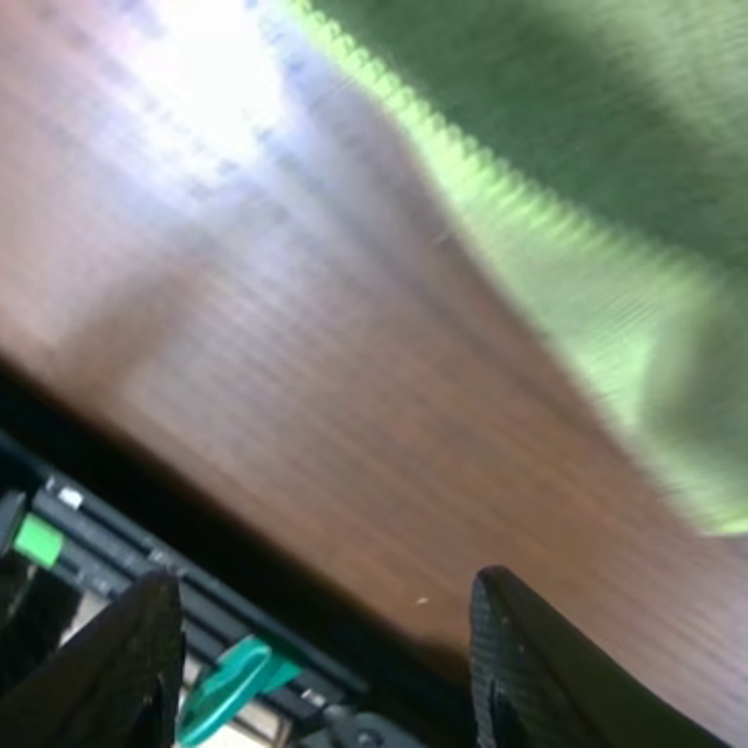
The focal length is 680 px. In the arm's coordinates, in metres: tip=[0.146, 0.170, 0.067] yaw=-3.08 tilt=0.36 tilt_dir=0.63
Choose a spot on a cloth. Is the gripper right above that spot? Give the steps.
Cloth: at (705, 158)
Where the gripper would land: (427, 324)
Offset right in the image ≈ 0.046 m
Offset up in the image ≈ 0.045 m
Image right, in the arm's axes = (cos(yaw), sin(yaw)) = (cos(-3.08), sin(-3.08)) = (-0.998, -0.062)
Image up, in the arm's axes = (-sin(yaw), cos(yaw)) = (0.062, -0.998)
Move = offset right × image right + offset up × image up = 0.046 × (-0.998, -0.062) + 0.045 × (0.062, -0.998) = (-0.043, -0.048) m
New position = tip + move = (0.146, 0.170) + (-0.043, -0.048) = (0.103, 0.122) m
Length of the move = √((-0.043)² + (-0.048)²) = 0.064 m
Lined up (within 0.02 m)? 0.064 ≥ 0.02, so no
